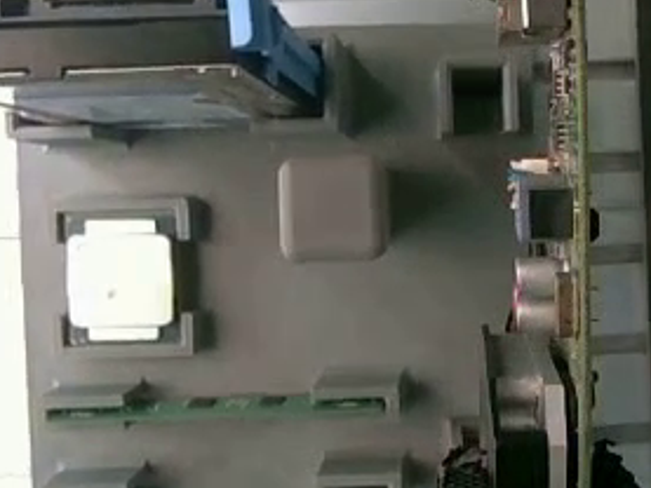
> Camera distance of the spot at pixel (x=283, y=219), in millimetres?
263 millimetres
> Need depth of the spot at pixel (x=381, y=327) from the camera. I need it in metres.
0.400 metres
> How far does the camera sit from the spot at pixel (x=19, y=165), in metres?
0.417 metres
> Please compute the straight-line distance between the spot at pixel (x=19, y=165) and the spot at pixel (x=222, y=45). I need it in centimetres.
19.5 centimetres
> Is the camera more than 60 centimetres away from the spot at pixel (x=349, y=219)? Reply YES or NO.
NO
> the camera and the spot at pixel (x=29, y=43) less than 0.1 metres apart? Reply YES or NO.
NO
